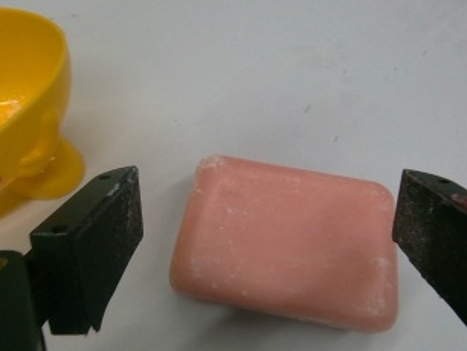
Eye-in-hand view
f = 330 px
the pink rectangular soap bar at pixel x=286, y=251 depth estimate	111 millimeters
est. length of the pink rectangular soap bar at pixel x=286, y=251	74 millimeters
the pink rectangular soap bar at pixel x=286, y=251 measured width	51 millimeters
